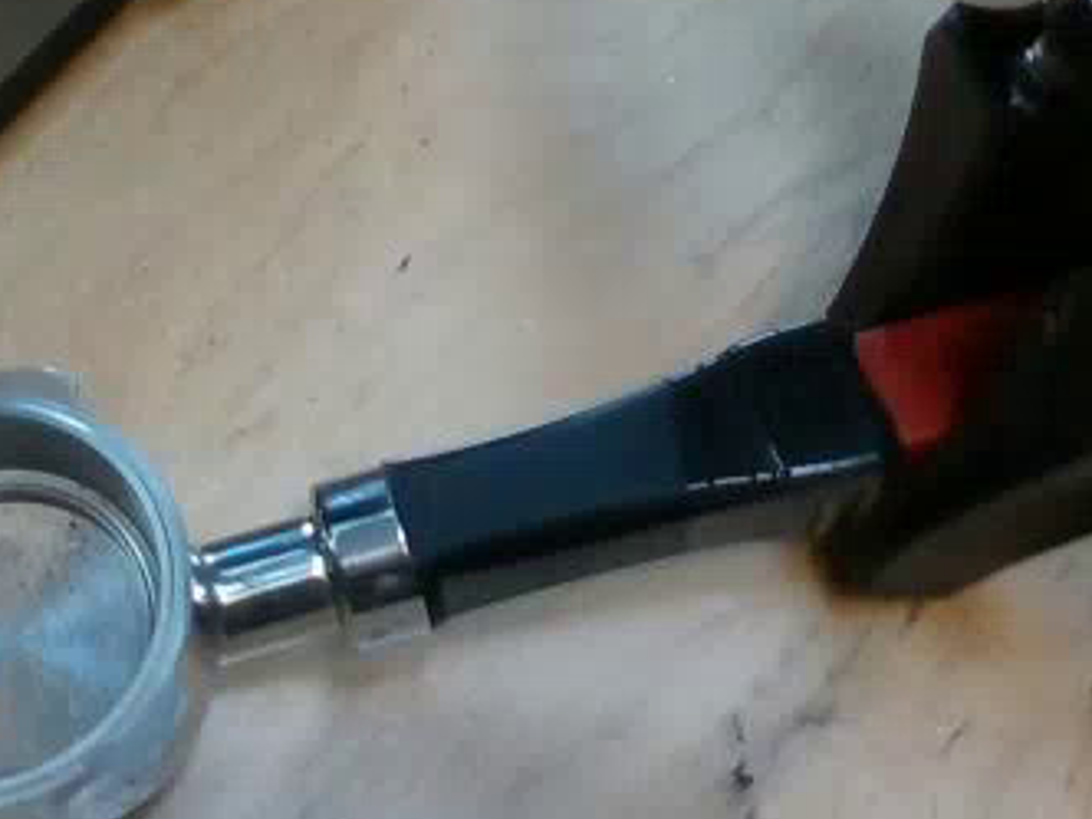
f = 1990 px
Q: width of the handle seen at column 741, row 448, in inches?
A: Best guess: 0.9 in.
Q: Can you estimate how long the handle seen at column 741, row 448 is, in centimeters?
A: Probably 7.0 cm.
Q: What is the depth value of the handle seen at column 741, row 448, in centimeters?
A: Its depth is about 28.8 cm.
